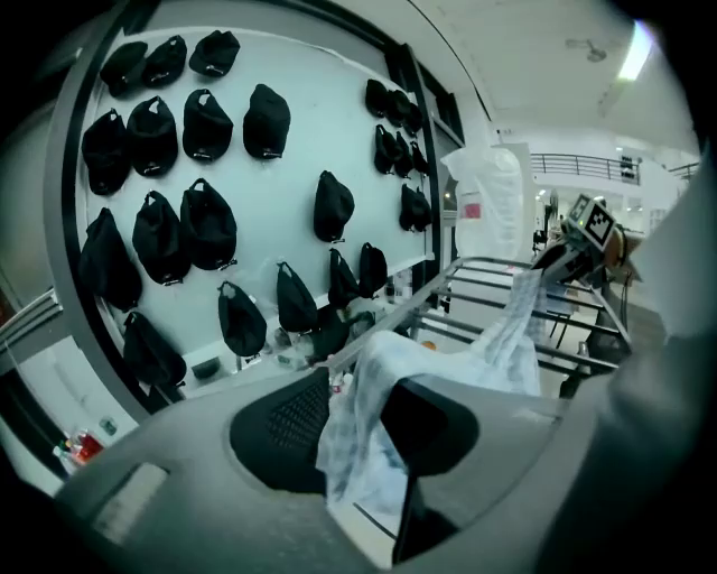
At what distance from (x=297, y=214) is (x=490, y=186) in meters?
0.691

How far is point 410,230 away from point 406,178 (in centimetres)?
32.0

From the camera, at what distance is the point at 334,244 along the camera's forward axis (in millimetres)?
690

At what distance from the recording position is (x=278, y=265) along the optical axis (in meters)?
0.553

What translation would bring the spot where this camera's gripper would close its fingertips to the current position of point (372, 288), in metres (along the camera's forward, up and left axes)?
(0.690, 0.029, -0.083)

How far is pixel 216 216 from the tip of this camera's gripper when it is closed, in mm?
494

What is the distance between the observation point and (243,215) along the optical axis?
1.479 feet

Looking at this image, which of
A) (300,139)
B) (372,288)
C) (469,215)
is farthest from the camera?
(372,288)

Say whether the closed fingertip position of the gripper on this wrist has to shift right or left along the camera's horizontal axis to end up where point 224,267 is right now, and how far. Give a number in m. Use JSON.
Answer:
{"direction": "left", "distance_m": 0.386}

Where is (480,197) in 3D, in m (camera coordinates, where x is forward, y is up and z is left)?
(0.482, 0.306, -0.450)

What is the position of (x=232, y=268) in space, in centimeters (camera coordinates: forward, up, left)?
(46.0, 4.7, 37.6)

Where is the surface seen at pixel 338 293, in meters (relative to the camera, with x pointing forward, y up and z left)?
(0.688, -0.039, 0.060)

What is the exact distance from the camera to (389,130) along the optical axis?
29.55 inches

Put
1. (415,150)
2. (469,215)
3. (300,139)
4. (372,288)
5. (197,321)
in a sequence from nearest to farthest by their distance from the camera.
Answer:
(197,321) → (300,139) → (469,215) → (372,288) → (415,150)

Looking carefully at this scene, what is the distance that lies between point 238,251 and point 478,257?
2.765 feet

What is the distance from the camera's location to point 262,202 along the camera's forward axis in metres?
0.479

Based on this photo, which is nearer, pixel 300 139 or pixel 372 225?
pixel 300 139

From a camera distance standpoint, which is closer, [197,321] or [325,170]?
[197,321]

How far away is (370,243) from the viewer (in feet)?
2.678

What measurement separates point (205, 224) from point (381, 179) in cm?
79.2

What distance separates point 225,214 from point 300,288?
1.083 feet

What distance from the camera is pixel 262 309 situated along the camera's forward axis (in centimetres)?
54.6

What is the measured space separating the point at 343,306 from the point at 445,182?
112.8 cm

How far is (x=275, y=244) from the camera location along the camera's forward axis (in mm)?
536

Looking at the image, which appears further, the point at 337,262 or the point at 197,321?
the point at 337,262

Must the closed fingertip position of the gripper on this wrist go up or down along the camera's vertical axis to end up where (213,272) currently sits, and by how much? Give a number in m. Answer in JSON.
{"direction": "up", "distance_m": 0.085}

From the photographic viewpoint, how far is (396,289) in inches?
60.12
